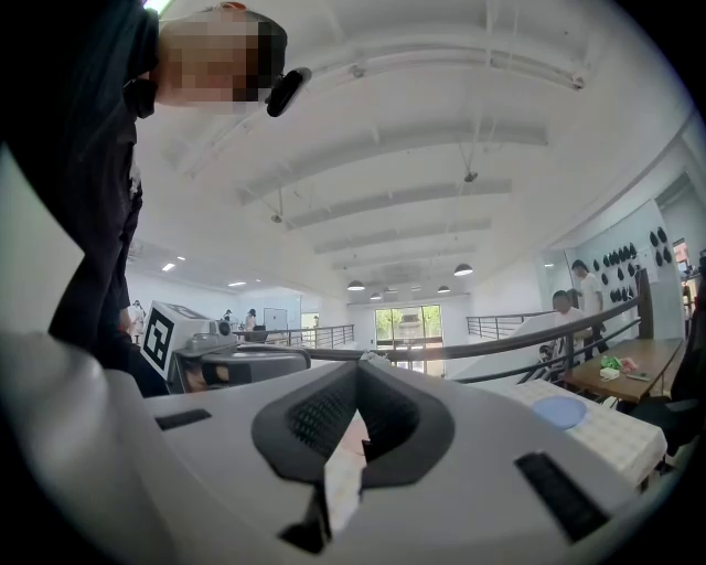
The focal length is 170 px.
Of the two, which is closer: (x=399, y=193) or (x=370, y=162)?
(x=370, y=162)

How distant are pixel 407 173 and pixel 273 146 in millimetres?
2368

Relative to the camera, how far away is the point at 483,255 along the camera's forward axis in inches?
190.63

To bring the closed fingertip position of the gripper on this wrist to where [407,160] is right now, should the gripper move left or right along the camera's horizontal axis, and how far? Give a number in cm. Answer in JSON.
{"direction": "right", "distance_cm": 88.8}

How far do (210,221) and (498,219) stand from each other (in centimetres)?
666.1

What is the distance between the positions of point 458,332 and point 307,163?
26.416 ft

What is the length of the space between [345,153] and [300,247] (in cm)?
320.4

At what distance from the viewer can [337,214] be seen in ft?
12.413

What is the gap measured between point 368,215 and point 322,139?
7.313ft

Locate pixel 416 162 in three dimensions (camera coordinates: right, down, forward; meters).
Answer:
(1.049, -2.078, 2.489)

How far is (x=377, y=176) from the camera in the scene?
9.345 feet

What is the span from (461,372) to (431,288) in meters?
5.332

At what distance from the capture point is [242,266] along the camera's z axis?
10.067 ft

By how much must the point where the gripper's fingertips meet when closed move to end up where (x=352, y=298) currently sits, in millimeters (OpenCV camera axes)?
(-184, 751, 7522)

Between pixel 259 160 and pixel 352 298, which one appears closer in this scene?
pixel 259 160

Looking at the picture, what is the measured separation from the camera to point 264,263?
11.940 ft

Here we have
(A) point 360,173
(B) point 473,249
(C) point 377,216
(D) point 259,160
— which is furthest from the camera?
(B) point 473,249

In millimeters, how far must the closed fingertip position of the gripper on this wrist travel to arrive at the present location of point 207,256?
3503

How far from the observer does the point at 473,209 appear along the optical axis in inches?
141.27

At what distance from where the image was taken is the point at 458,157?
87.99 inches

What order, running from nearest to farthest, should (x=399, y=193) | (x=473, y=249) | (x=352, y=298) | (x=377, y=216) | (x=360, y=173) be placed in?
(x=360, y=173) < (x=399, y=193) < (x=377, y=216) < (x=473, y=249) < (x=352, y=298)

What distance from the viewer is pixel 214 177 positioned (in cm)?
218.2

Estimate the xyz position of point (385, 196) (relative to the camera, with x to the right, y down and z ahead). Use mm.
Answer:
(642, -1867, 3457)

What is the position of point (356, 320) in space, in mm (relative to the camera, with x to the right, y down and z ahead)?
(12, 1880, 7811)

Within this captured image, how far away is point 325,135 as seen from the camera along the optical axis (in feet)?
6.382

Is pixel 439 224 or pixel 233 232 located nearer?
pixel 233 232

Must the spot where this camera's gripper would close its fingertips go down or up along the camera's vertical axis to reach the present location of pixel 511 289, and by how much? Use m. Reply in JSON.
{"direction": "down", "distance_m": 0.180}
